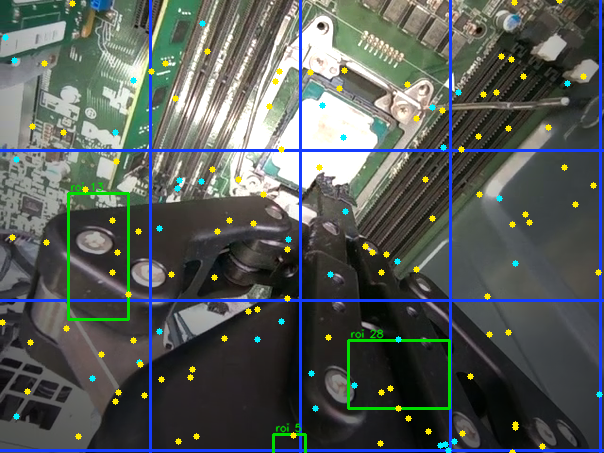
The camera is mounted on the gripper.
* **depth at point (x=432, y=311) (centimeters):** 11.0
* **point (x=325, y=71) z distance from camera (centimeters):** 17.0
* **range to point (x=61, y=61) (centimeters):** 17.1
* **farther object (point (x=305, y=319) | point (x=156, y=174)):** point (x=156, y=174)
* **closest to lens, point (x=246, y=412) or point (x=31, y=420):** point (x=246, y=412)
